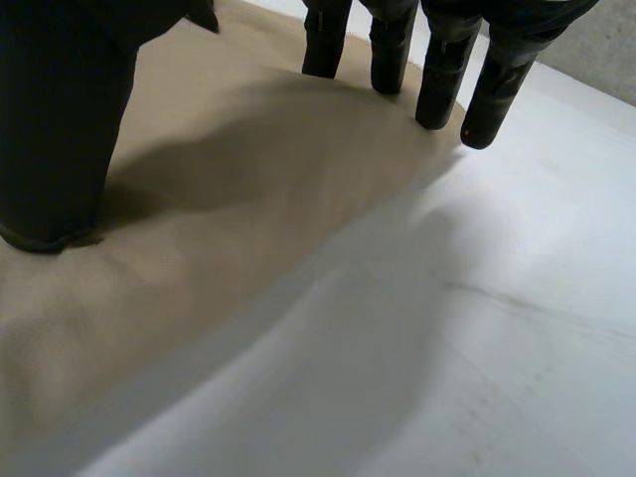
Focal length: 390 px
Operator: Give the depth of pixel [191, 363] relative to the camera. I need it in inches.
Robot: 4.4 inches.
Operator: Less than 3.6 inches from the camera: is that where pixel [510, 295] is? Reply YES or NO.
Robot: NO.
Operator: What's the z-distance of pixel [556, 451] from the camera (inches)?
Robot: 4.5 inches.
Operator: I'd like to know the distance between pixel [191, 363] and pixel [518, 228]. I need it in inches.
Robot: 6.7 inches.
